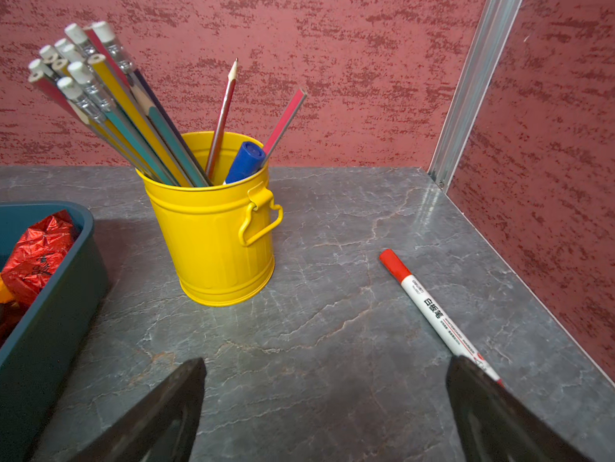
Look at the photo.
Prompt: camera to point [291, 94] distance pls
Give it in mm. Roughly is fine.
Response: Looks like 402 millimetres.

Prompt: What's the depth to point [402, 399], in mm? Roughly is fine.
Response: The camera is 187 millimetres from point [402, 399].

Prompt: Find the distance between point [402, 399] and point [317, 420]. Give it in mm. Roughly is fine.
Response: 63 millimetres

Prompt: From the camera, how far is point [514, 355], in mm? Roughly is fine.
Response: Close to 212 millimetres.

Prompt: Less than 81 millimetres from the camera: is that where point [317, 420] is?
Response: no

Prompt: How far is point [336, 196] from where the picture was taken, in mm? Roughly is fine.
Response: Point [336, 196] sits about 380 millimetres away.

Prompt: please estimate depth for point [394, 387]
Give it in mm. Roughly is fine.
Response: Close to 193 millimetres.

Prompt: Find the real distance, not the image one, between point [291, 94] and point [336, 196]. Give it in mm. Roughly is fine.
Response: Looks like 167 millimetres.

